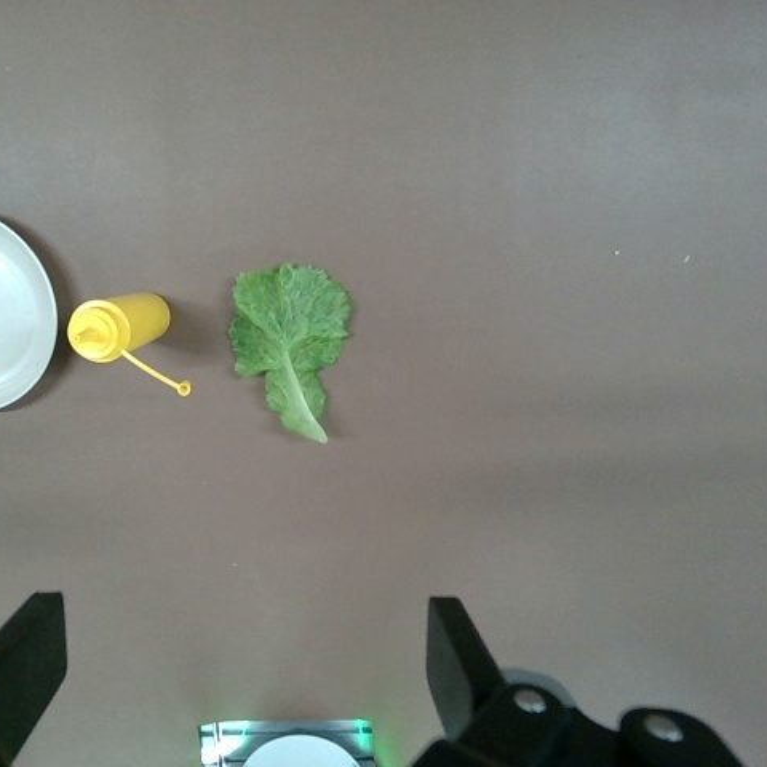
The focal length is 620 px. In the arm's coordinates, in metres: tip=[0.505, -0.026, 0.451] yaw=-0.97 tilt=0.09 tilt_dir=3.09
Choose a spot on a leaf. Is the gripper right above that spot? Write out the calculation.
Leaf: at (290, 329)
Going straight down, the gripper lands at: (301, 364)
Error right in the image ≈ -0.010 m
Error up in the image ≈ 0.033 m
Image right, in the arm's axes = (cos(yaw), sin(yaw)) = (cos(-0.97), sin(-0.97)) = (0.565, -0.825)
Image up, in the arm's axes = (-sin(yaw), cos(yaw)) = (0.825, 0.565)
Move = error right × image right + error up × image up = -0.010 × (0.565, -0.825) + 0.033 × (0.825, 0.565) = (0.022, 0.027) m
Goal = tip + move = (0.505, -0.026) + (0.022, 0.027) = (0.527, 0.001) m
Distance to move = √(0.022² + 0.027²) = 0.035 m
Lined up (within 0.02 m)? 0.035 ≥ 0.02, so no
